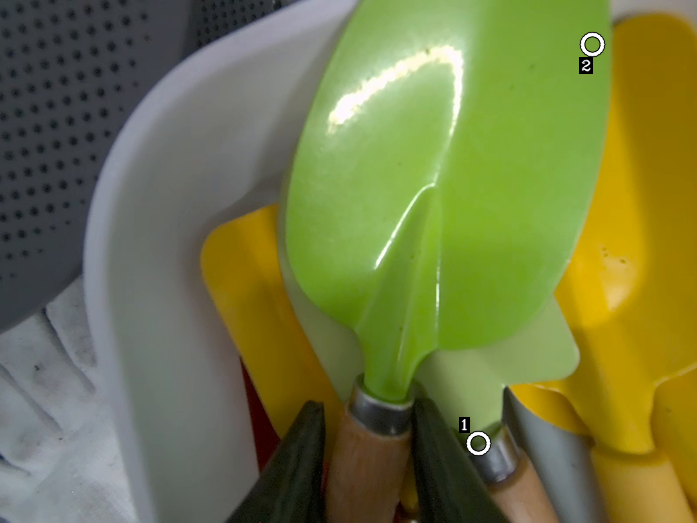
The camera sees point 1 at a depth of 8.5 centimeters.
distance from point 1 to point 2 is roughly 9.9 centimeters
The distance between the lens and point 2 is 6.0 centimeters.
